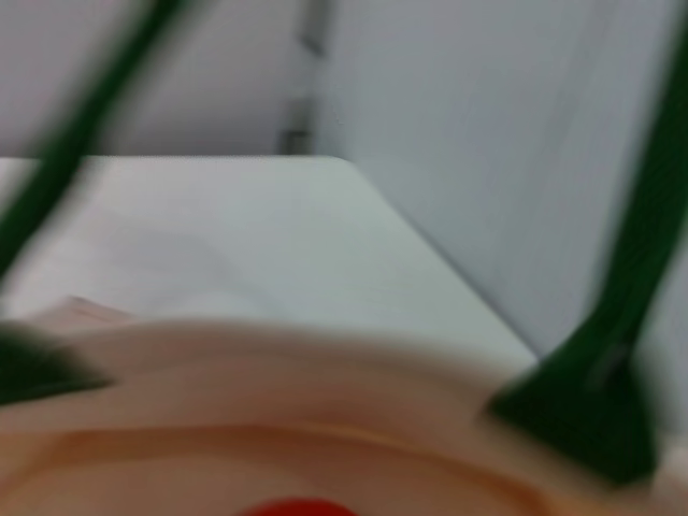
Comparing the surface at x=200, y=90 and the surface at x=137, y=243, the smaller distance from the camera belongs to the surface at x=137, y=243.
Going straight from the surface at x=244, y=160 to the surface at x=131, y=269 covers 10.4 inches.
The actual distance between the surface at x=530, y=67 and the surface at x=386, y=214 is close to 9.7 inches.
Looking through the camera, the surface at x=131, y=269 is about 20.5 inches away.
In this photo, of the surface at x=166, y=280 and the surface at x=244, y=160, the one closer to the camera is the surface at x=166, y=280.
